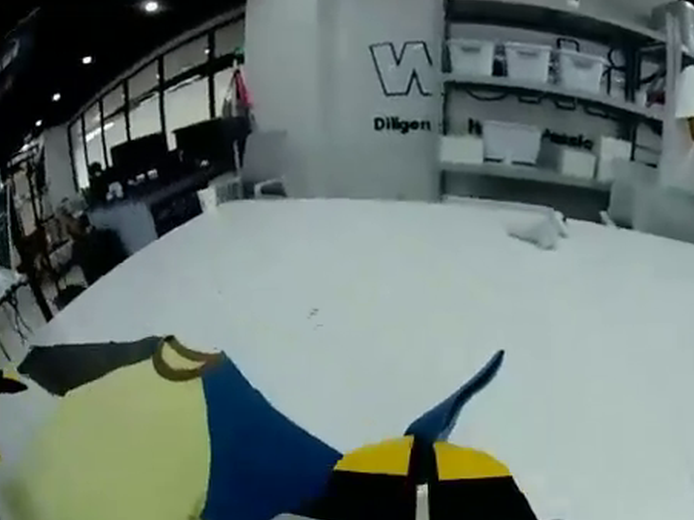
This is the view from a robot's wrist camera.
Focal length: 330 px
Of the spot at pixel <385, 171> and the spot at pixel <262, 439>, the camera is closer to the spot at pixel <262, 439>.
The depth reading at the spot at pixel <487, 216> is 82 cm.
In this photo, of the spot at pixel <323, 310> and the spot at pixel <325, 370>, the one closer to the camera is the spot at pixel <325, 370>.
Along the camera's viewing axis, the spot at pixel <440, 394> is 31 cm out.
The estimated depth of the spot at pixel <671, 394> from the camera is 22 cm.
